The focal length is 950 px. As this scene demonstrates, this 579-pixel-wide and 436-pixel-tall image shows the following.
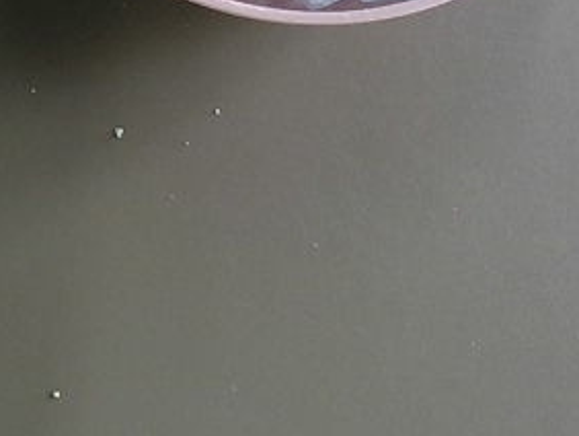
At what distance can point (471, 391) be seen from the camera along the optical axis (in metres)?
0.370

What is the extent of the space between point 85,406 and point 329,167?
0.129 meters

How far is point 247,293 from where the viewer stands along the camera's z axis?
36.1cm

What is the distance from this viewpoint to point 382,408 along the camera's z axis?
1.207ft

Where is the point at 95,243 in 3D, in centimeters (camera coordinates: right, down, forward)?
(-7.3, 1.0, 35.5)

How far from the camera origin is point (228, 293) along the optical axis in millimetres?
361

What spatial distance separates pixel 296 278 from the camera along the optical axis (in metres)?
0.362

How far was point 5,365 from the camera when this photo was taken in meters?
0.355

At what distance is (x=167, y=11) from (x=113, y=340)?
125 millimetres

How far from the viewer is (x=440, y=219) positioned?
366 mm

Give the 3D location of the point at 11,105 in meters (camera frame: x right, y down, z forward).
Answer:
(-0.104, -0.042, 0.350)

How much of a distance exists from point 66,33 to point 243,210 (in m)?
0.094

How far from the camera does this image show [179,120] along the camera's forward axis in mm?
355

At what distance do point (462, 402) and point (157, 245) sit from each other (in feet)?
0.431

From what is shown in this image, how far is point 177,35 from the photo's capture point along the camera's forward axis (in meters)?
0.353

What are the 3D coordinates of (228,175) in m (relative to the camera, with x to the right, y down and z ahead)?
(-0.023, -0.016, 0.358)

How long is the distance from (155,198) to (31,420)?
9.5 centimetres

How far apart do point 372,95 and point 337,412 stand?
0.121 meters
